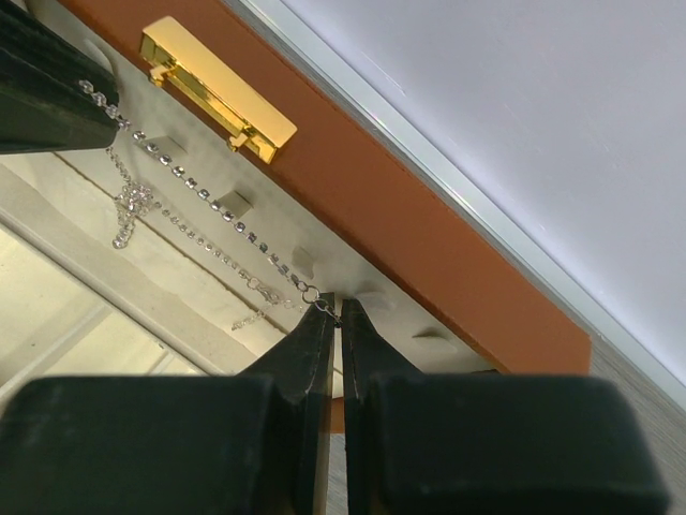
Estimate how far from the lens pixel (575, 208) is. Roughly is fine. The z-distance from the camera to pixel (575, 208) is 14in.
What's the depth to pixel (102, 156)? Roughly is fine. From where the picture was taken, pixel (102, 156) is about 6in away.
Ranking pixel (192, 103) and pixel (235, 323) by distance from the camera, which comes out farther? Given pixel (192, 103) and pixel (235, 323), the farther one from the lens is pixel (235, 323).
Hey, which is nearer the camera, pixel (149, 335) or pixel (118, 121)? Comparing pixel (149, 335) and pixel (118, 121), the smaller distance from the camera belongs to pixel (118, 121).
